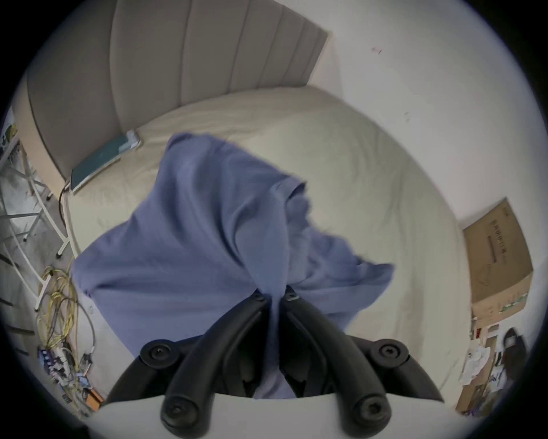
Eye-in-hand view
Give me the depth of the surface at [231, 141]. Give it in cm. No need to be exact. Maybe 27 centimetres.
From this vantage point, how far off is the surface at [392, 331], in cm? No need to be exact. It's roughly 18 centimetres from the lens.
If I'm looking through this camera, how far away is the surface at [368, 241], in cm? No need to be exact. I'd say 25 centimetres.
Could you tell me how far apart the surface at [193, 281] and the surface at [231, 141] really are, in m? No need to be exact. I get 0.24 metres.
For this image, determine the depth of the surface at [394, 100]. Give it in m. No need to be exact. Estimated at 0.56 metres.
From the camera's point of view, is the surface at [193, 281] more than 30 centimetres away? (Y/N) N
